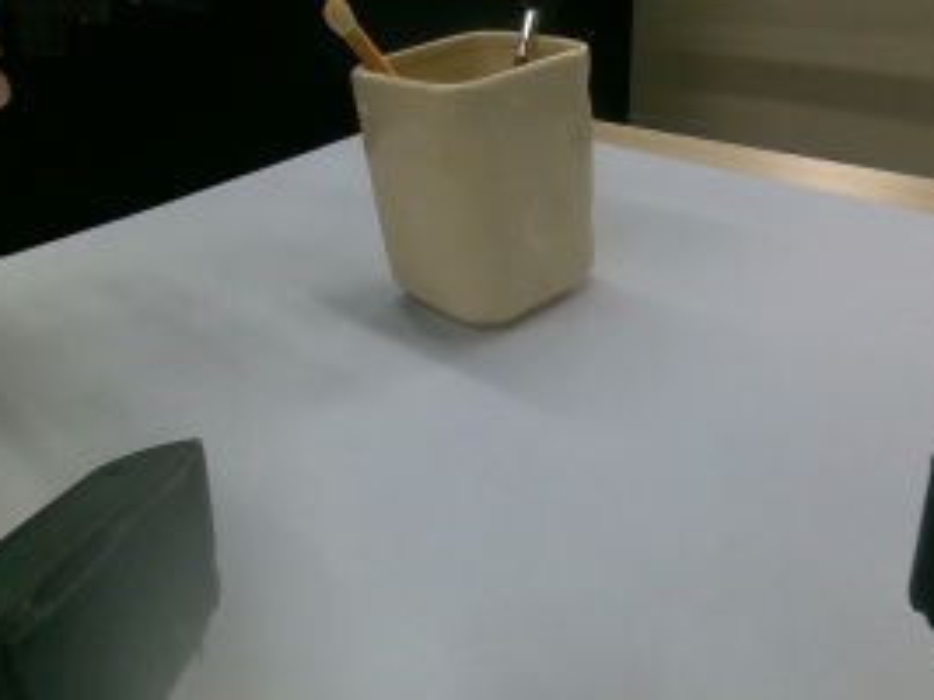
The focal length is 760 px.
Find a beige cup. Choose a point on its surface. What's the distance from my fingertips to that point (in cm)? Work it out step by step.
Where the fingertips would meet: at (555, 462), depth ≈ 11.2 cm
Beige cup: at (477, 134), depth ≈ 29.4 cm
Ahead = object depth - fingertip depth = 29.4 - 11.2 = 18.2 cm
Right of the fingertips ≈ -1.6 cm
Down from the fingertips ≈ -11.6 cm
Distance = √(ahead² + right² + down²) = √(18.2² + (-1.6)² + (-11.6)²) = 21.6 cm
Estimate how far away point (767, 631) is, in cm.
20.6
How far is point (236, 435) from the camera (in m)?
0.31
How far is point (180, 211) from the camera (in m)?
0.54
